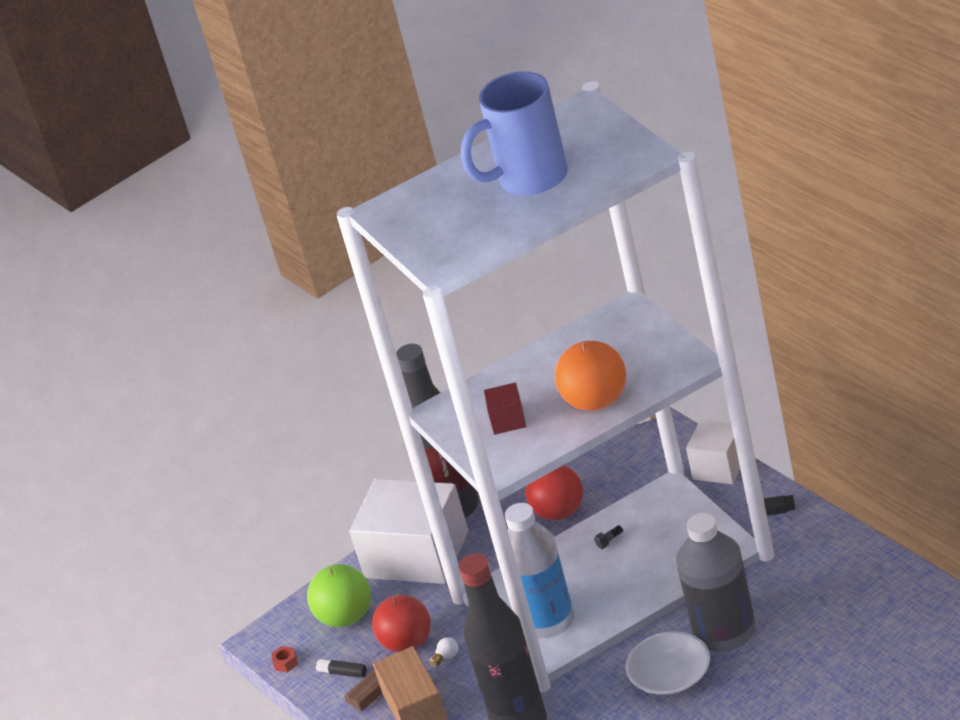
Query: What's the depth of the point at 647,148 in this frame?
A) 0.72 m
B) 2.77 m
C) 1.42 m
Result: B
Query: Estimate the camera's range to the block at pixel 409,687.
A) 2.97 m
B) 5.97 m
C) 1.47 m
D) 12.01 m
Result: A
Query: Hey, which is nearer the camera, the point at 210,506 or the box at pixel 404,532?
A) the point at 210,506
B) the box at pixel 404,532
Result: B
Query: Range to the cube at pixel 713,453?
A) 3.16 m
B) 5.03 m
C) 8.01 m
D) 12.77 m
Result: A
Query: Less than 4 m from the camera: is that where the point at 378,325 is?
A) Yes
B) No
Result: A
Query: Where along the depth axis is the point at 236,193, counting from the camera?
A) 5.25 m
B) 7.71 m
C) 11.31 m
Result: A
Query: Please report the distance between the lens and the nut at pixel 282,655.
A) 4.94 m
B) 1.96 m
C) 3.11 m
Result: C
